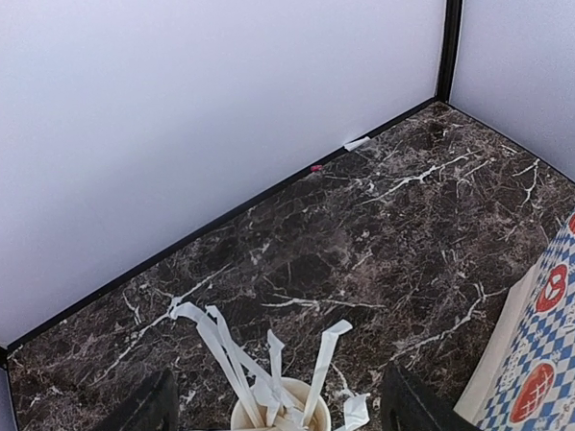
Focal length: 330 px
Next: point 45,192 or point 254,284, which is closer to the camera?
Should be point 45,192.
Find the real distance, not the image one, between point 254,284 and point 68,242. Answer in m. Roughly is fine.
They're about 0.29 m apart.
Camera-to-point 201,21 range? Answer in m. Roughly is fine.
Roughly 0.36 m.
Tell me which of point 278,195 and point 171,308 is more distant from the lens.
Point 278,195 is the more distant one.
Could you check if point 68,242 is closer to the camera than 0.2 m? (Y/N)
N
From where this photo was taken, how far away is point 345,292? Answer in m. Roughly is fine.
About 0.45 m.
